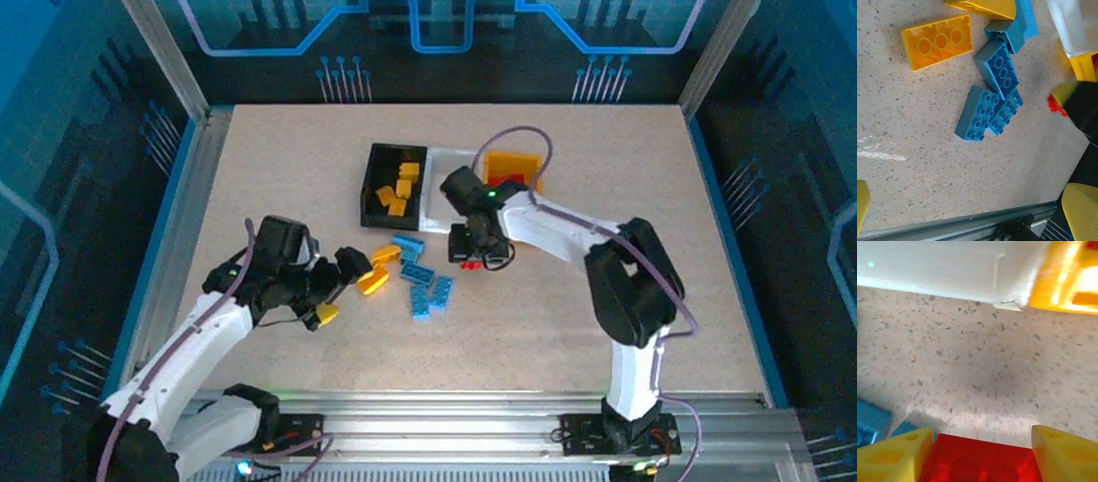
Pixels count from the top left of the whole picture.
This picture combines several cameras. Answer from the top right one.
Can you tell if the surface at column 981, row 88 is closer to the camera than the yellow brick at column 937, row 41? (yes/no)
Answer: No
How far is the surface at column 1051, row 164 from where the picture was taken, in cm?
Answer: 53.2 centimetres
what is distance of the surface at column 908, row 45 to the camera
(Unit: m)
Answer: 0.140 metres
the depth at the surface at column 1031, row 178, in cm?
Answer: 48.1 centimetres
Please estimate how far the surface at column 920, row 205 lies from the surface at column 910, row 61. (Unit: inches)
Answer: 7.5 inches
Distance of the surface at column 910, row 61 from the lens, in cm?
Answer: 14.6 centimetres
